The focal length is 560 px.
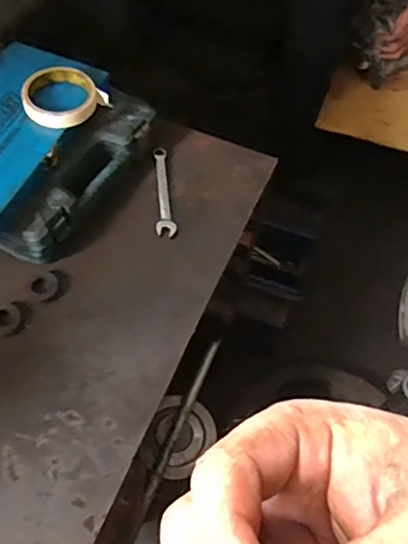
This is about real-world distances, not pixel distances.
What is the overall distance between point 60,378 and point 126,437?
0.348 ft

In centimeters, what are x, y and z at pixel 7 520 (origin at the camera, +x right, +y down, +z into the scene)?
(-19.0, 24.0, 54.3)

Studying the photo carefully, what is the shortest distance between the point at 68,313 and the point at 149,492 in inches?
23.64

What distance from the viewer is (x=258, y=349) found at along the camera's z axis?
1.31 meters

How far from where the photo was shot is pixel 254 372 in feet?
4.28

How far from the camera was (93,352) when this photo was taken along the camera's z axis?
2.110 feet

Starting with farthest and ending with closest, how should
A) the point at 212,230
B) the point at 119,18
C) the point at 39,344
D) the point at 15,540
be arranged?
1. the point at 119,18
2. the point at 212,230
3. the point at 39,344
4. the point at 15,540

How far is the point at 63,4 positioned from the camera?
5.079 feet

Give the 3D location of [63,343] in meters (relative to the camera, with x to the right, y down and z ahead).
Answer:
(-0.163, 0.083, 0.648)

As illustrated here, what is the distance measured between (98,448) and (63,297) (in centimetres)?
18.8

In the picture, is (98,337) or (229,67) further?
(229,67)

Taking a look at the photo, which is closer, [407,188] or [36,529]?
[36,529]

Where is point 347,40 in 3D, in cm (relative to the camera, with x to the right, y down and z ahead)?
(42.5, -68.3, 164.3)

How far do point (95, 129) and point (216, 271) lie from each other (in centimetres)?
25.0

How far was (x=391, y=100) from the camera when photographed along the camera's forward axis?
169.1cm

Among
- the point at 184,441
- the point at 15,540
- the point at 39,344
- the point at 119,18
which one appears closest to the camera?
the point at 15,540

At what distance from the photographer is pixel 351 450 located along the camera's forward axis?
0.17m

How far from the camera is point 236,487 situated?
0.15 metres

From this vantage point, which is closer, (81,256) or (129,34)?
(81,256)

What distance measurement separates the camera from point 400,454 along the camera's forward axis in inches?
6.78

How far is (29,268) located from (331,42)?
1311mm

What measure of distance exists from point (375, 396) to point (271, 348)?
345mm

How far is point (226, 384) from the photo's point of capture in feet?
4.24
